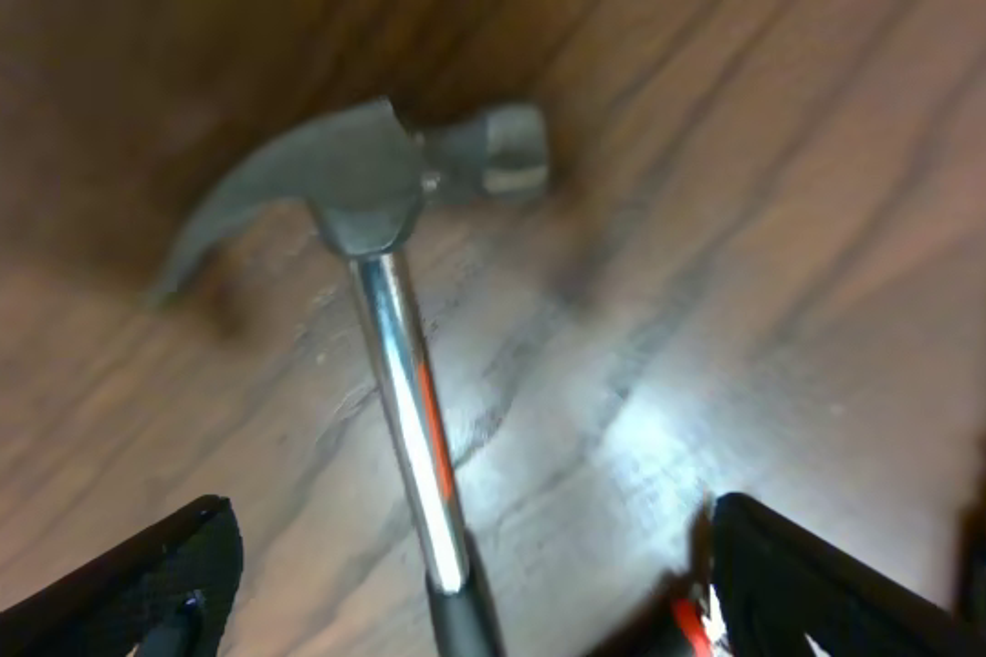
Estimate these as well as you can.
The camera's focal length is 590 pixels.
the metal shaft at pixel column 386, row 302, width 11 millimeters.
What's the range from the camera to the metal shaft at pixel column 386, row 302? 108 millimeters.
